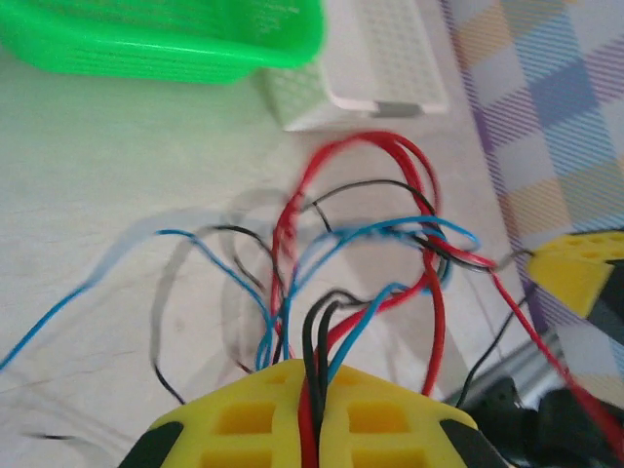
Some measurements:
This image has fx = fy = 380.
### Straight-line distance, the surface at (49, 409) to the surface at (204, 92), in cm? Digits only.
27.7

### Is the surface at (303, 391) located more distant from the camera compared to the surface at (204, 92)? Write 1 for yes and 0 for no.
0

### How far away from the viewer does the surface at (72, 163) sit, in cm? Digits only.
27.4

### What's the depth to the surface at (49, 409), in cm? Digits only.
23.4

